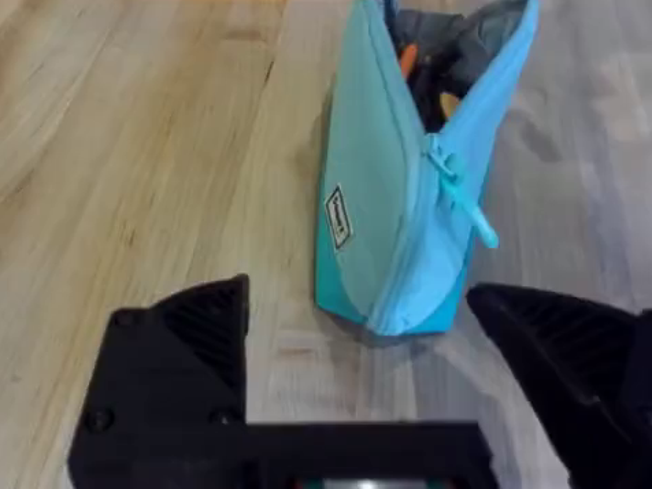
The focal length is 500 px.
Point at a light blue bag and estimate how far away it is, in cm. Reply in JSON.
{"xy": [400, 215], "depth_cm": 22.4}
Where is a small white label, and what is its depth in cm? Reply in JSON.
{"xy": [336, 208], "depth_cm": 27.6}
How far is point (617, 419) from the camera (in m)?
0.157
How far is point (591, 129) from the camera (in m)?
0.362
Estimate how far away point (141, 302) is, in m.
0.288
